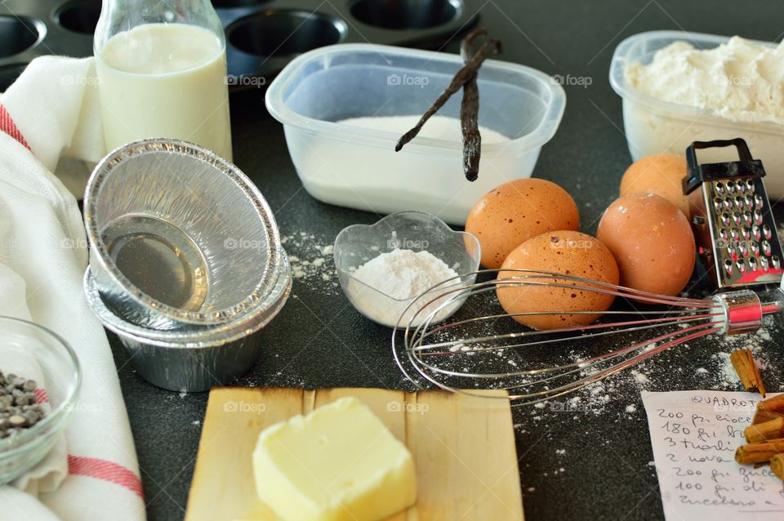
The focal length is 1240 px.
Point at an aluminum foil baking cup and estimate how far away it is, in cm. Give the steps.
Position in the image: (197, 343)
Edge pixels: (125, 348), (277, 313)
Apparent span = √((277 - 125)² + (348 - 313)²) = 156 px
True span ≈ 6.8 cm
Depth = focal length · true span / apparent span = 1240 · 6.8 / 156 = 54.1 cm
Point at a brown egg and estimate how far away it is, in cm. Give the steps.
Position in the image: (560, 262)
Edge pixels: (500, 301), (613, 258)
Apparent span = √((613 - 500)² + (301 - 258)²) = 121 px
True span ≈ 5.6 cm
Depth = focal length · true span / apparent span = 1240 · 5.6 / 121 = 57.4 cm
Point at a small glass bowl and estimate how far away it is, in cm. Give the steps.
Position in the image: (404, 239)
Edge pixels: (337, 269), (479, 257)
Apparent span = √((479 - 337)² + (269 - 257)²) = 143 px
True span ≈ 7.1 cm
Depth = focal length · true span / apparent span = 1240 · 7.1 / 143 = 61.6 cm
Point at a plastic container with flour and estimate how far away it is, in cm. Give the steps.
Position in the image: (384, 104)
Edge pixels: (269, 109), (553, 134)
Apparent span = √((553 - 269)² + (134 - 109)²) = 285 px
True span ≈ 15.2 cm
Depth = focal length · true span / apparent span = 1240 · 15.2 / 285 = 66.1 cm
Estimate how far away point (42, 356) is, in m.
0.530
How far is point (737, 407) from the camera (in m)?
0.565
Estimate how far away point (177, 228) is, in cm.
58.9
